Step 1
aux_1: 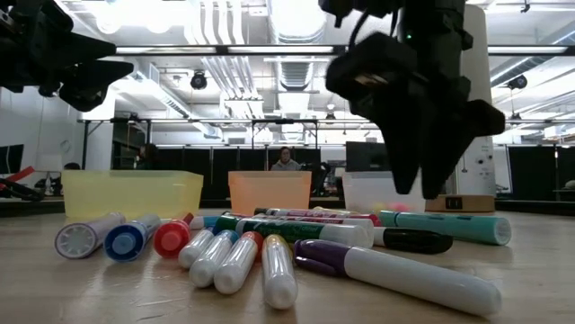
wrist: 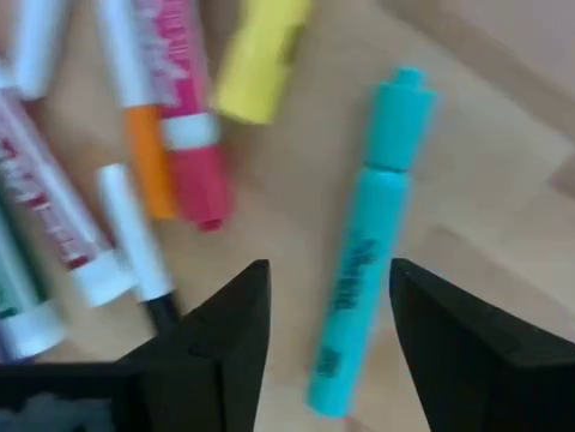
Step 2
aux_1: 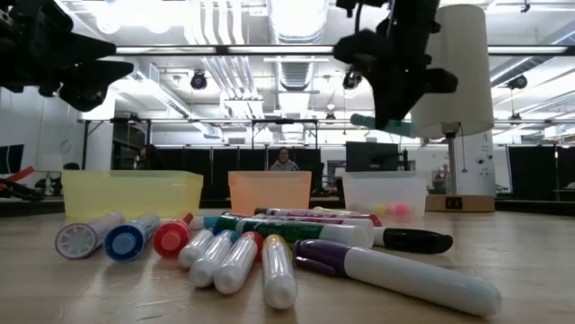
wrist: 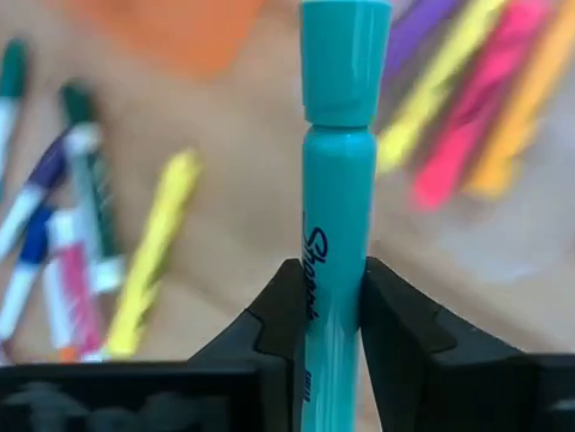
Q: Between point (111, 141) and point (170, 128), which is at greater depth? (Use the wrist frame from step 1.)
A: Point (111, 141).
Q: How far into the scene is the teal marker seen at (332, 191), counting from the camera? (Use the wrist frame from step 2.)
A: 83 millimetres.
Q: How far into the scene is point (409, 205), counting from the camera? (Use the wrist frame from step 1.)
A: 133 millimetres.
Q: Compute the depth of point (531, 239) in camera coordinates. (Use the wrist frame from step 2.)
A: 218 millimetres.
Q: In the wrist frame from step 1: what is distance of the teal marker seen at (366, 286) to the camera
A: 127 millimetres.
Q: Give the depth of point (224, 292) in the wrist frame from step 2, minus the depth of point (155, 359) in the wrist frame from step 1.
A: 179 millimetres.
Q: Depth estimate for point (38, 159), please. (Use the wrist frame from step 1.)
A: 134 millimetres.
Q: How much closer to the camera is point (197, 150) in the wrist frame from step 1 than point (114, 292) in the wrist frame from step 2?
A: 119 millimetres.
